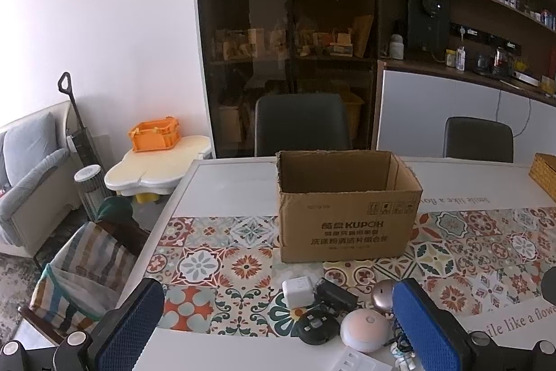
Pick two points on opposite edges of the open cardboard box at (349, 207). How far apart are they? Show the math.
True span ≈ 20.7 cm
Edge pixels: (348, 150), (351, 260)
Span in the image = √((351 - 348)² + (260 - 150)²) = 110 px
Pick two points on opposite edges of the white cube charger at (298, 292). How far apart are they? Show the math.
True span ≈ 4.4 cm
Edge pixels: (284, 296), (313, 289)
Span in the image = √((313 - 284)² + (296 - 289)²) = 30 px
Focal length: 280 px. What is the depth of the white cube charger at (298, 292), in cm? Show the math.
Depth = focal length × true span / span in the image = 280 × 4.4 / 30 = 41.1 cm
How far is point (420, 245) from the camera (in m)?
0.51
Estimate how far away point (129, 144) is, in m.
1.78
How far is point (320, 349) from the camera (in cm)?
35.2
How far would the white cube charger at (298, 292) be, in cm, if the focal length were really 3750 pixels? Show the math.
Depth = focal length × true span / span in the image = 3750 × 4.4 / 30 = 550.0 cm
